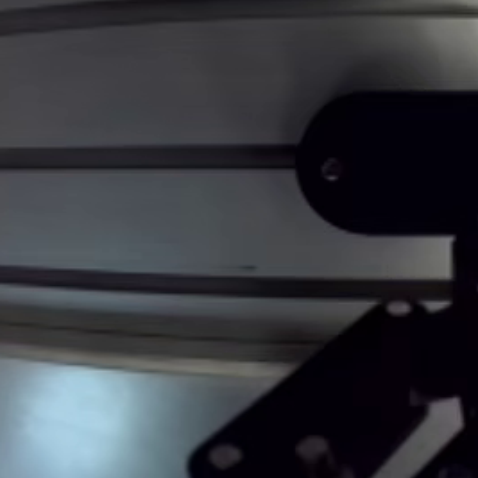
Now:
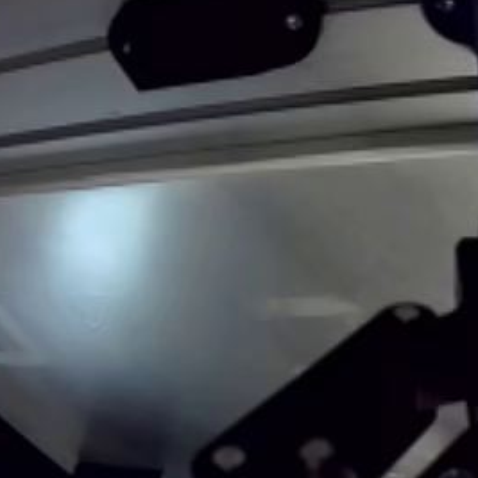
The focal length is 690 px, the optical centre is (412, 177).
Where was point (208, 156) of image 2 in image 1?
hidden
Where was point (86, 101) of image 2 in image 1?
[204, 244]
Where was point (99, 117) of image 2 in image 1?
[216, 272]
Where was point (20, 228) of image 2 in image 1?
[31, 410]
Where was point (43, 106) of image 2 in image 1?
[127, 239]
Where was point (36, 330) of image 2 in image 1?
out of view
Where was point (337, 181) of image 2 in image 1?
out of view
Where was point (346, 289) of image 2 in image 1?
out of view
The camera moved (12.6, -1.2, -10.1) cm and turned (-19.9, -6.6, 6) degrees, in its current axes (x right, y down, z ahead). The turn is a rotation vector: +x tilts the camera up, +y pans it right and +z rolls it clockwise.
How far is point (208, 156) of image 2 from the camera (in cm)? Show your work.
In image 1: hidden, so can't triangulate
Estimated depth ≈ 35.3 cm
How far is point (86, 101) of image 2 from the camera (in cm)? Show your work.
In image 1: (204, 244)
Lens distortion: too large to triangulate
Estimated depth ≈ 33.5 cm
